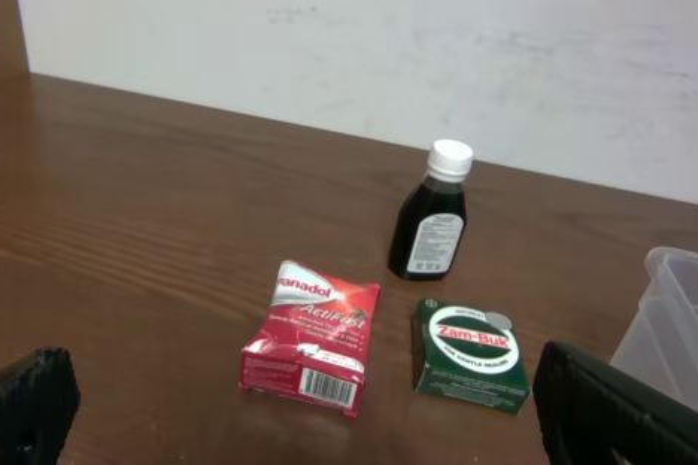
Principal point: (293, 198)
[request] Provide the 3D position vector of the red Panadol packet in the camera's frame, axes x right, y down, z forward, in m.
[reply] (0.006, 0.085, 0.267)
